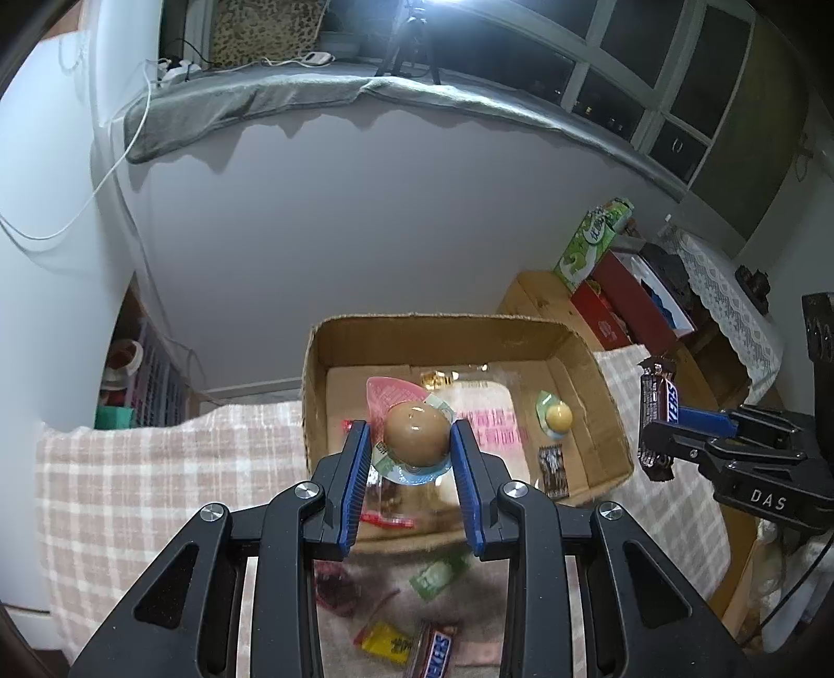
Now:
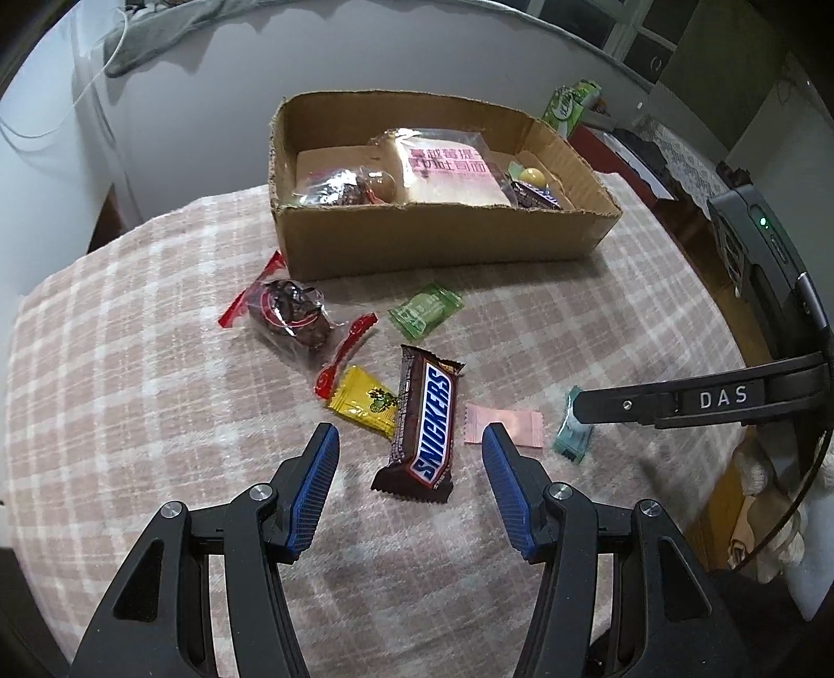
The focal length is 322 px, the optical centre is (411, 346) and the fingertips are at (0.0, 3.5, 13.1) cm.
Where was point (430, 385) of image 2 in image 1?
[436, 645]
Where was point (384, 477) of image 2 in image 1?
out of view
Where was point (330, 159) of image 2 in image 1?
[361, 387]
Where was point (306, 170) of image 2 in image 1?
[336, 402]
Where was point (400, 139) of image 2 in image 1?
[436, 395]
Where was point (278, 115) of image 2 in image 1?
[309, 347]
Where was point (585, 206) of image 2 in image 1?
[603, 454]
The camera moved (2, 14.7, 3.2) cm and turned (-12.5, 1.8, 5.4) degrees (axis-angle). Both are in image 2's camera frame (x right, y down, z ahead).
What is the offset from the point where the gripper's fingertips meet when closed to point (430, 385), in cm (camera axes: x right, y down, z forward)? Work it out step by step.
Match in image 1: (436, 645)
Lens distortion: too large to triangulate
Estimated depth ≈ 15.6 cm
Right of the camera = (x - centre x) · depth / focal length = (430 - 411) · 15.6 / 322 = 0.9 cm
Down from the camera = (y - centre y) · depth / focal length = (385 - 346) · 15.6 / 322 = 1.9 cm
From the fingertips = (right, down, depth) - fingertips = (0.9, 1.9, 15.6) - (0.0, 3.5, 13.1) = (0.9, -1.6, 2.5) cm
If I closed now, would that point be between the fingertips? no
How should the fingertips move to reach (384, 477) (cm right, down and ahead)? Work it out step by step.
Match in image 1: out of view, so can't triangulate
Estimated depth ≈ 13.7 cm
Right of the camera ≈ -1.2 cm
Down from the camera ≈ 5.9 cm
From the fingertips = (right, down, depth) - fingertips = (-1.2, 5.9, 13.7) - (0.0, 3.5, 13.1) = (-1.2, 2.4, 0.6) cm
If I closed now, would that point be between the fingertips? no
